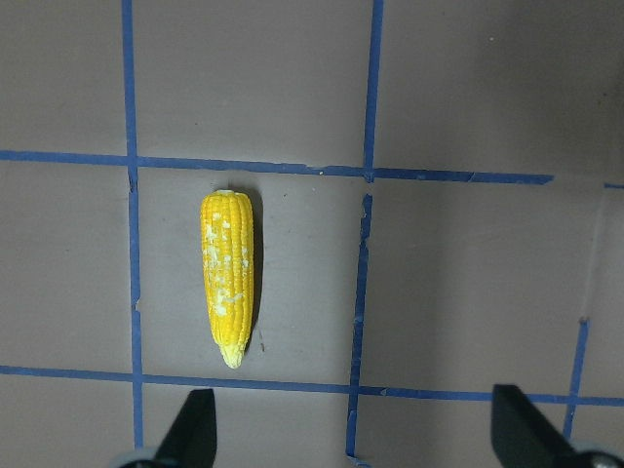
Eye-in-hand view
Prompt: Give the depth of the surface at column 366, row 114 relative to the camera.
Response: 0.444 metres

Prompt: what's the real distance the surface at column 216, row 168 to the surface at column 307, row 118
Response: 0.104 metres

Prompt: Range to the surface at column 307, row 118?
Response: 0.446 metres

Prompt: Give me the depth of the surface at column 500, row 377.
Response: 0.493 metres

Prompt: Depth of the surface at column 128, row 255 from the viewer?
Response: 0.476 metres

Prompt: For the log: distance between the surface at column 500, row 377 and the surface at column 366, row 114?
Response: 0.317 metres

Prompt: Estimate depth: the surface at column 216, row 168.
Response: 0.457 metres

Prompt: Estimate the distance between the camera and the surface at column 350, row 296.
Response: 0.479 metres

